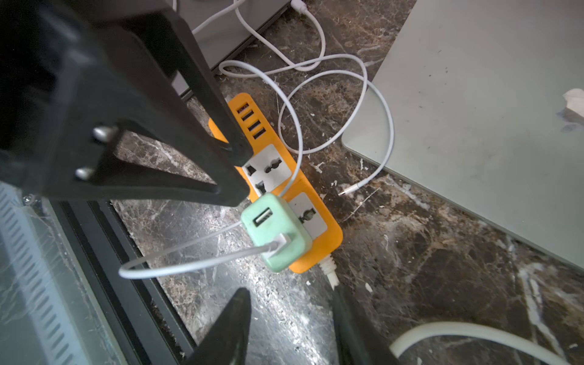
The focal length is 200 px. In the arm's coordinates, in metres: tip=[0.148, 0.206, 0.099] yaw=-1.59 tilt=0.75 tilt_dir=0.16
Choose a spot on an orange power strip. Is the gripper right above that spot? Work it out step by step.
Orange power strip: pixel (258, 131)
Where the gripper would land: (309, 272)
Gap right in the picture ~ -0.041 m
Gap up in the picture ~ 0.113 m
Picture right, in the arm's axes = (cos(yaw), sin(yaw)) = (cos(-1.59), sin(-1.59)) = (-0.019, -1.000)
Picture up, in the arm's axes = (-sin(yaw), cos(yaw)) = (1.000, -0.019)
Move = gap right * picture right + gap up * picture up = -0.041 * (-0.019, -1.000) + 0.113 * (1.000, -0.019) = (0.114, 0.039) m
Goal = tip + move = (0.148, 0.206) + (0.114, 0.039) = (0.262, 0.245) m
Length of the move = sqrt(0.114**2 + 0.039**2) = 0.120 m
Lined up (within 0.02 m)? 0.120 >= 0.02, so no
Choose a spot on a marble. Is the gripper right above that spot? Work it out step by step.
Marble: pixel (426, 264)
Where the gripper would land: (309, 272)
Gap right in the picture ~ 0.095 m
Gap up in the picture ~ 0.009 m
Picture right, in the arm's axes = (cos(yaw), sin(yaw)) = (cos(-1.59), sin(-1.59)) = (-0.019, -1.000)
Picture up, in the arm's axes = (-sin(yaw), cos(yaw)) = (1.000, -0.019)
Move = gap right * picture right + gap up * picture up = 0.095 * (-0.019, -1.000) + 0.009 * (1.000, -0.019) = (0.007, -0.095) m
Goal = tip + move = (0.148, 0.206) + (0.007, -0.095) = (0.155, 0.111) m
Length of the move = sqrt(0.007**2 + (-0.095)**2) = 0.095 m
Lined up (within 0.02 m)? 0.095 >= 0.02, so no
